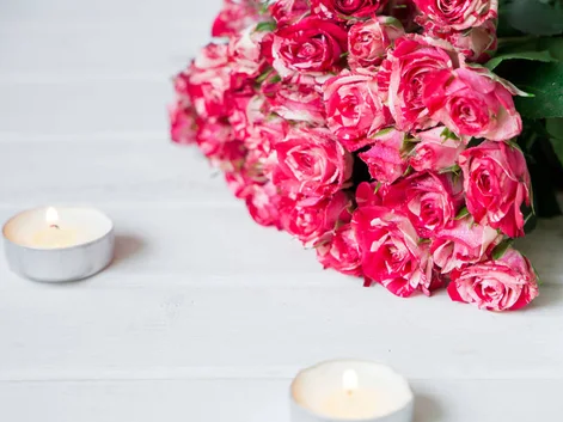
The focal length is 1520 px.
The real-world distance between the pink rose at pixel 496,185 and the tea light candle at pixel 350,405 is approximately 9.1 cm.
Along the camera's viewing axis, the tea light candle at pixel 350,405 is 46.9 cm out.
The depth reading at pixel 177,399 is 49.3 cm.
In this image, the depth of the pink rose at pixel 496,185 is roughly 50.4 cm.
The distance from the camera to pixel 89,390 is 49.9 cm.
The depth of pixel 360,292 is 56.0 cm.
